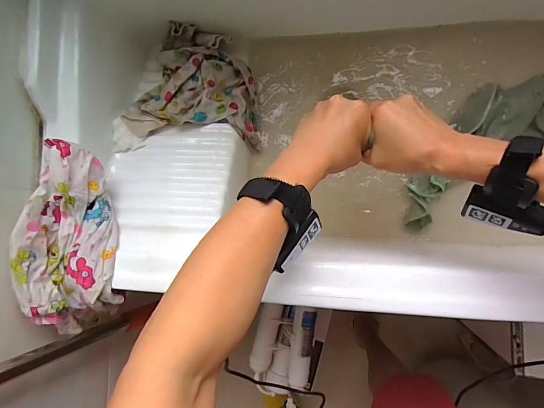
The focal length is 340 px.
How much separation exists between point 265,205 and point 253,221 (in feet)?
0.060

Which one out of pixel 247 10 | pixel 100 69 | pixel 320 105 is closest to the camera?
pixel 320 105

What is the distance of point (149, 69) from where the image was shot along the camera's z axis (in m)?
0.610

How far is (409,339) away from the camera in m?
1.128

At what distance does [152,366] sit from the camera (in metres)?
0.195

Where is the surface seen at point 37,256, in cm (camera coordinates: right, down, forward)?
(-29.5, 6.6, 43.1)

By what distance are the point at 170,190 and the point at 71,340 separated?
264 mm

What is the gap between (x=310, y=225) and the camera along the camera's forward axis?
1.111 feet

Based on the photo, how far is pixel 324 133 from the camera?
33.0 centimetres

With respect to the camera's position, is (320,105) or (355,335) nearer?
(320,105)

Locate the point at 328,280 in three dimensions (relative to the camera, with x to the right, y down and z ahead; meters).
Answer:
(0.067, 0.091, 0.405)

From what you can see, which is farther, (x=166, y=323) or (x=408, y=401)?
(x=408, y=401)

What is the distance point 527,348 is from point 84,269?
0.668m

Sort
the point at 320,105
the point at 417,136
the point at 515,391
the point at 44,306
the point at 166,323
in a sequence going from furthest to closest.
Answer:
the point at 515,391, the point at 44,306, the point at 320,105, the point at 417,136, the point at 166,323

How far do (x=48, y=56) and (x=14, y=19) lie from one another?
0.163ft

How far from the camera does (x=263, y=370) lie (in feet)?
2.651

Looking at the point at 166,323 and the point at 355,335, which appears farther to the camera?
the point at 355,335

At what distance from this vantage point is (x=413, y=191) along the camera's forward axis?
54.7cm

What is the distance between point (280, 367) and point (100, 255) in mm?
557

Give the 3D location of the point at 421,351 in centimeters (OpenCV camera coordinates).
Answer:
(48.7, 48.2, 111.2)

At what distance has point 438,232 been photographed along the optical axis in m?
0.545

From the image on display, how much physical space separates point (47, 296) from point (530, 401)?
4.006 feet

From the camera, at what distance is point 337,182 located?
56.6 cm
